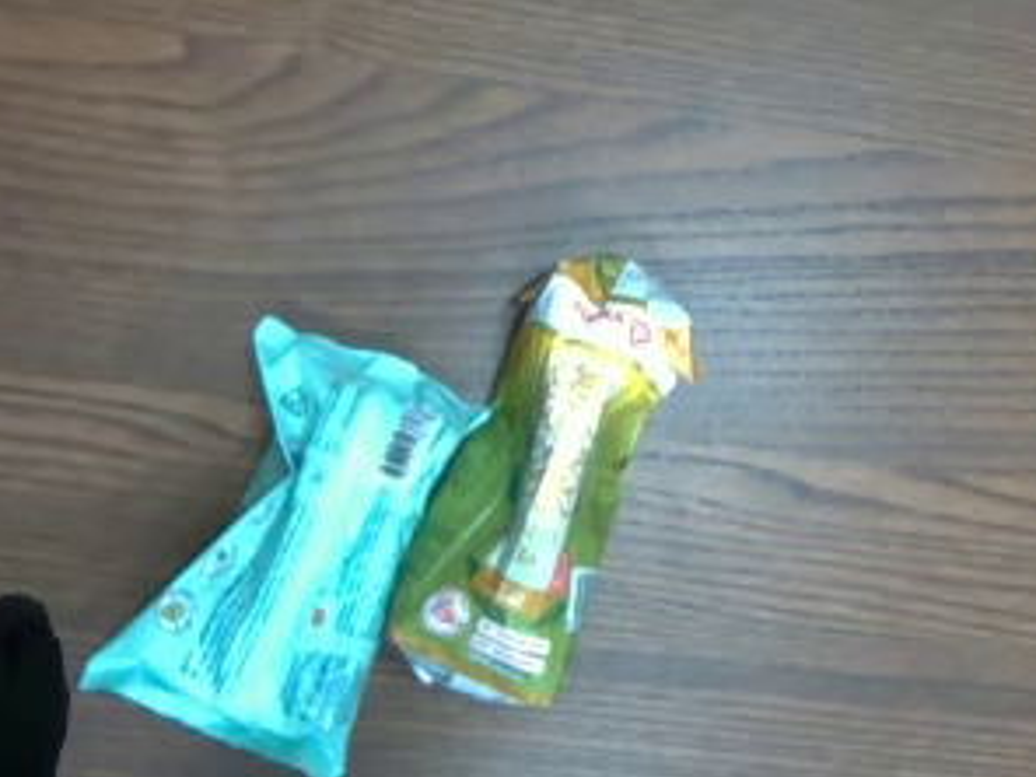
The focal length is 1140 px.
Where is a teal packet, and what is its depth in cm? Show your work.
Pixel: (243, 656)
Edges: (209, 732), (367, 351)
Size in pixels = sqrt((367 - 209)**2 + (732 - 351)**2) = 412 px
Real size ~ 12.2 cm
Distance from the camera = focal length * real size / size in pixels = 1140 * 12.2 / 412 = 33.8 cm
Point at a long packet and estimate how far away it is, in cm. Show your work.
Pixel: (509, 551)
Edges: (456, 687), (640, 267)
Size in pixels = sqrt((640 - 456)**2 + (687 - 267)**2) = 459 px
Real size ~ 14.4 cm
Distance from the camera = focal length * real size / size in pixels = 1140 * 14.4 / 459 = 35.8 cm
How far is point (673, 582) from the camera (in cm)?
39.3
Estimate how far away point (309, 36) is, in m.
0.41
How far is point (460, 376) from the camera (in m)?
0.39
